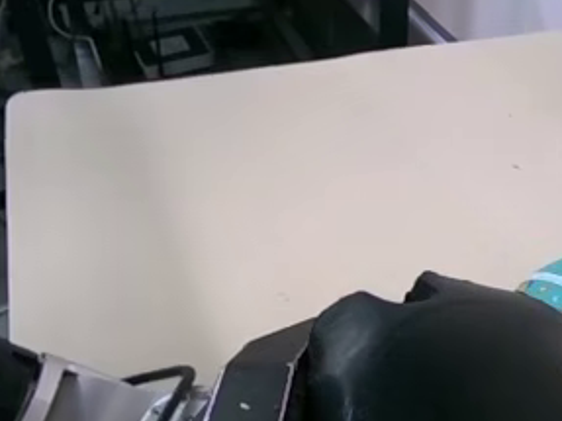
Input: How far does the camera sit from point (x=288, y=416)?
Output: I'd estimate 7.2 centimetres.
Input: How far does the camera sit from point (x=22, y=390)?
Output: I'd estimate 34.0 centimetres.
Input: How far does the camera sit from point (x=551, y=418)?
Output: I'd estimate 6.9 centimetres.
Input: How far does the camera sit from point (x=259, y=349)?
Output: I'd estimate 8.3 centimetres.
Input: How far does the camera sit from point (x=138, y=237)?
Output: I'd estimate 60.4 centimetres.
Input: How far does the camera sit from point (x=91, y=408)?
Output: I'd estimate 35.6 centimetres.
